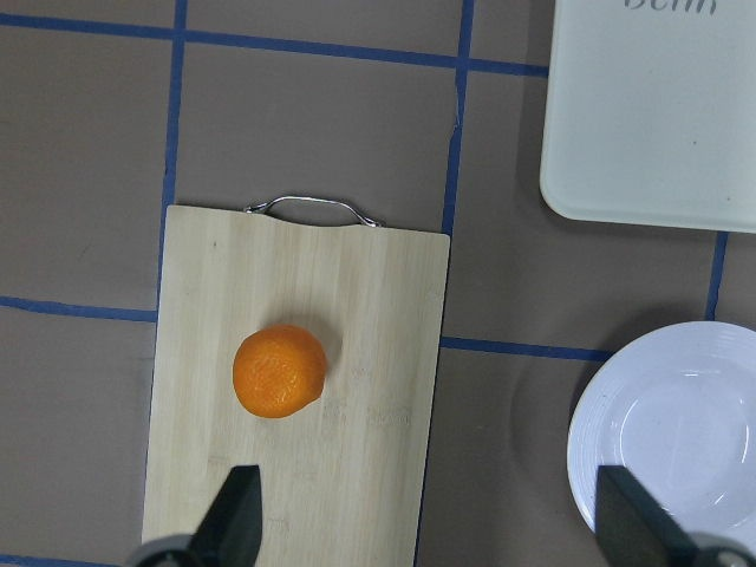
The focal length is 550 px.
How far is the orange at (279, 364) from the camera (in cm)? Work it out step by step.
Physical size ≈ 7.1 cm
Endpoints: (279, 325), (279, 417)
Size in pixels = 417 - 325 = 92 px
Distance = focal length × physical size / size in pixels = 550 × 7.1 / 92 = 42.4 cm
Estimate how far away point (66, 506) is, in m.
0.50
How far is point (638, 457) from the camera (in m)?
0.48
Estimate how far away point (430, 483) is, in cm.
49.5
